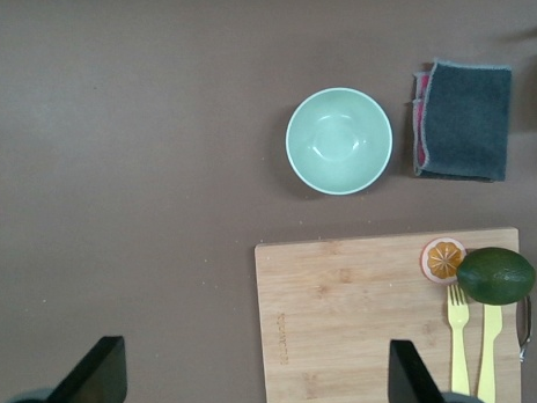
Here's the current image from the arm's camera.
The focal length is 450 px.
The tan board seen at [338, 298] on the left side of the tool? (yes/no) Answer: No
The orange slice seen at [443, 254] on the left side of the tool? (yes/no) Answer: No
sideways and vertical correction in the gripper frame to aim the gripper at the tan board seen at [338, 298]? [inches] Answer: 2.9 right, then 4.9 down
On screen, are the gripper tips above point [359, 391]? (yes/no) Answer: Yes
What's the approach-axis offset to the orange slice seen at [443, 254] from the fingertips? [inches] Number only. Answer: 14.9
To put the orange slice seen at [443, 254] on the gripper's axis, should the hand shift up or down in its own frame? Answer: down
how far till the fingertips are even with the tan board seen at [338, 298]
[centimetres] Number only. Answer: 38.2
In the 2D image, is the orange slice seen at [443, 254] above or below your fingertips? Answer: Above
